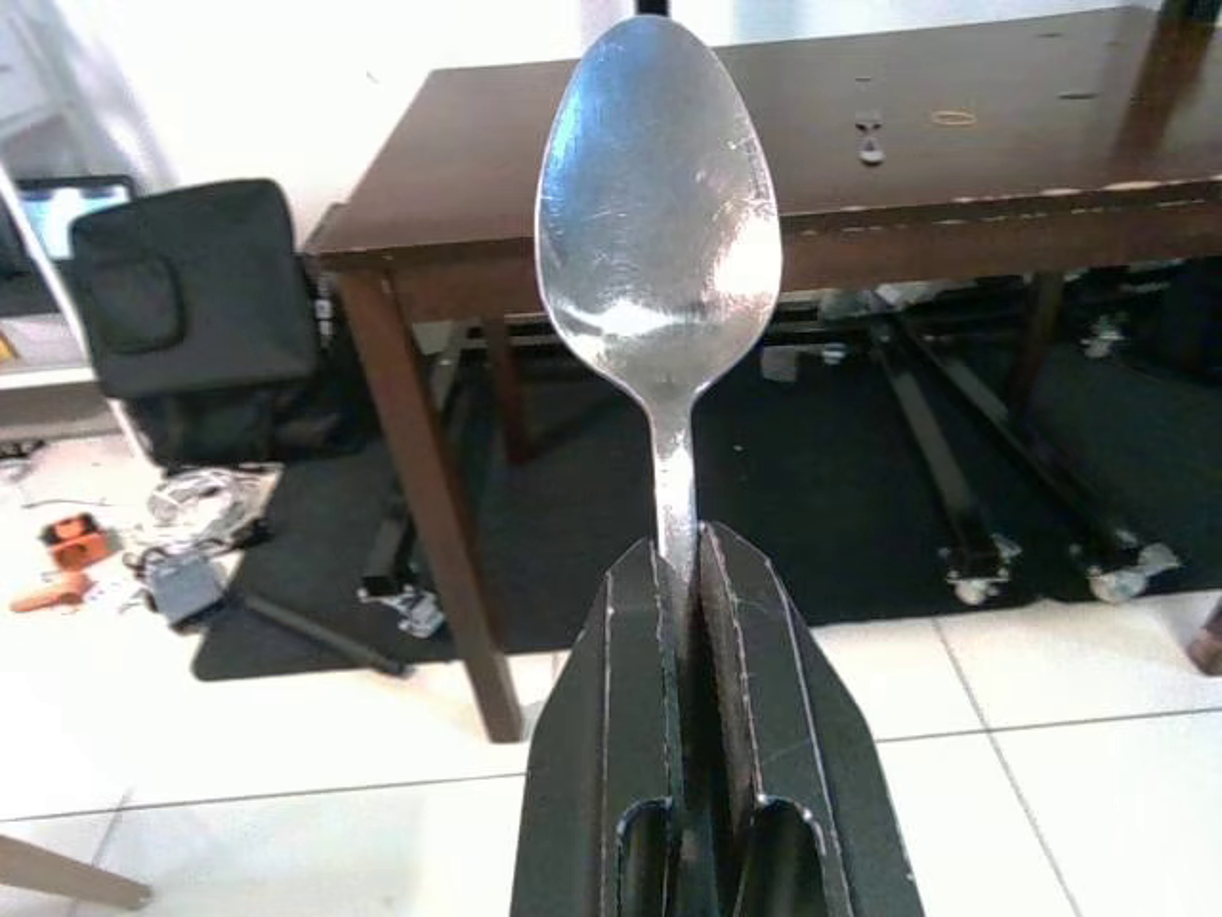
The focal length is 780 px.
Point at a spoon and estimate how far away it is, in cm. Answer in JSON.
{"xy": [655, 205], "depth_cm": 12.7}
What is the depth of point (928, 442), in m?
1.133
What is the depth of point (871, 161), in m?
0.629
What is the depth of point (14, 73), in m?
1.214
